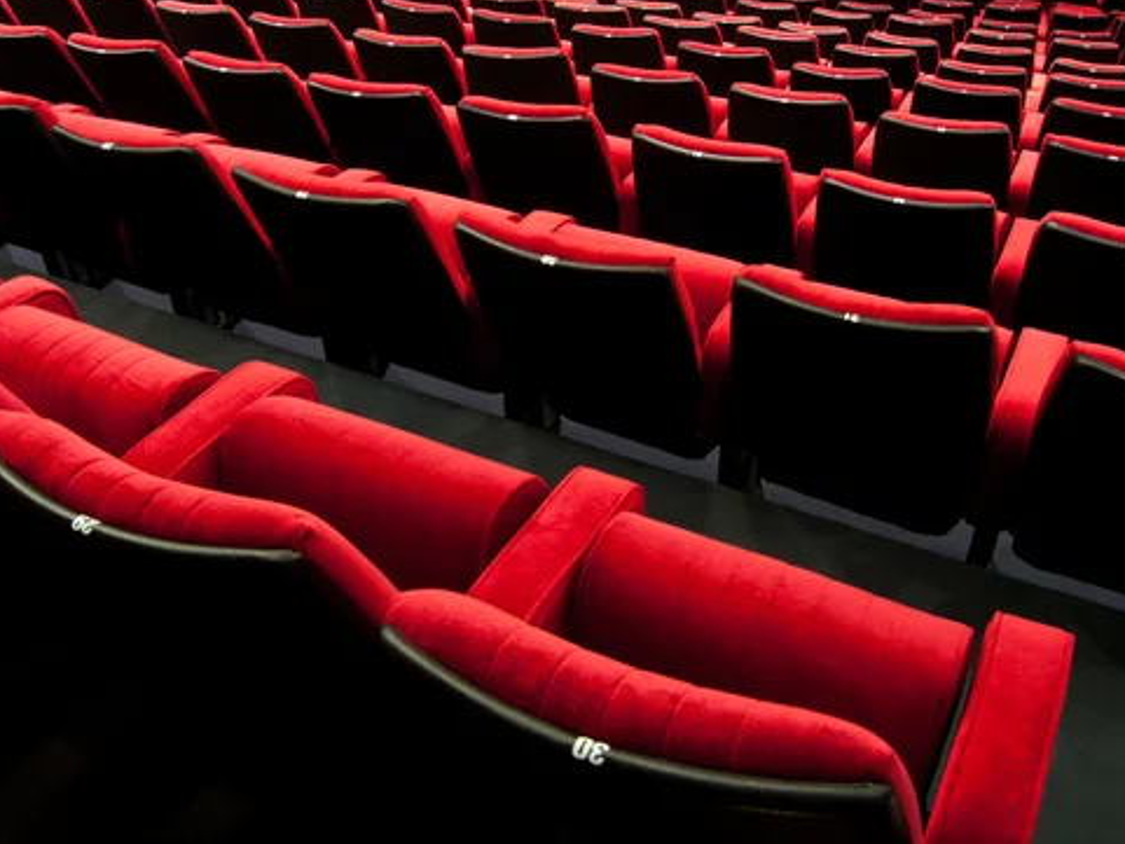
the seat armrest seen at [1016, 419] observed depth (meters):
2.1
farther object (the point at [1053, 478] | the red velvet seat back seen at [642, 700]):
point at [1053, 478]
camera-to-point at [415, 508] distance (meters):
1.7
